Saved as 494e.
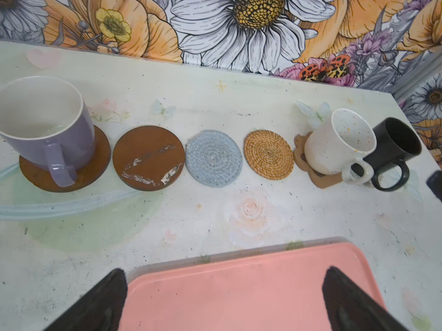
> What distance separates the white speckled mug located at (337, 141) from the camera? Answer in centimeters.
33.6 cm.
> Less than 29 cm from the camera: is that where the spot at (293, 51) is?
No.
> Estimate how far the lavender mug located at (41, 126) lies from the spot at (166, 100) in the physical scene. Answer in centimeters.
19.7 cm.
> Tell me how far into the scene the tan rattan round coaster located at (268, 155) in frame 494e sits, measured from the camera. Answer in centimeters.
40.3 cm.
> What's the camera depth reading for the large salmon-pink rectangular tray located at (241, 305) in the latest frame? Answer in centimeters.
27.8 cm.
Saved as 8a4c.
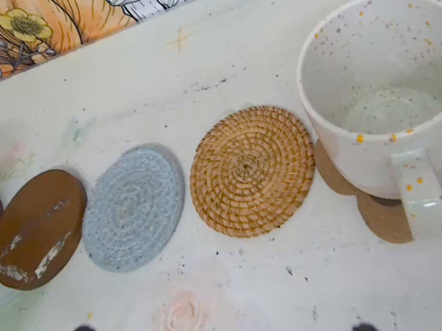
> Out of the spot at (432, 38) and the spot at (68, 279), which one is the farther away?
The spot at (68, 279).
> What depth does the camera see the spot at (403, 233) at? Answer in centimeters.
26.7 cm.
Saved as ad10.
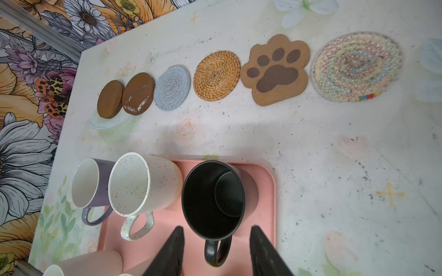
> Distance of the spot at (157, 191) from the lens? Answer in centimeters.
23.1 cm.
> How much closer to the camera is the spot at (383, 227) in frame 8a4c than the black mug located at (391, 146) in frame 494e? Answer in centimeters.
9.0 cm.
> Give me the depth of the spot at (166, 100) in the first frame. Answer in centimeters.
41.0 cm.
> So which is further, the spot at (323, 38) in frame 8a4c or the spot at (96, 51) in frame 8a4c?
The spot at (96, 51) in frame 8a4c.
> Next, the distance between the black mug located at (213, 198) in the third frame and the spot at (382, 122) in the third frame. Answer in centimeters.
25.9 cm.
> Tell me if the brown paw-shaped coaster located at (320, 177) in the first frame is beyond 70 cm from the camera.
No.
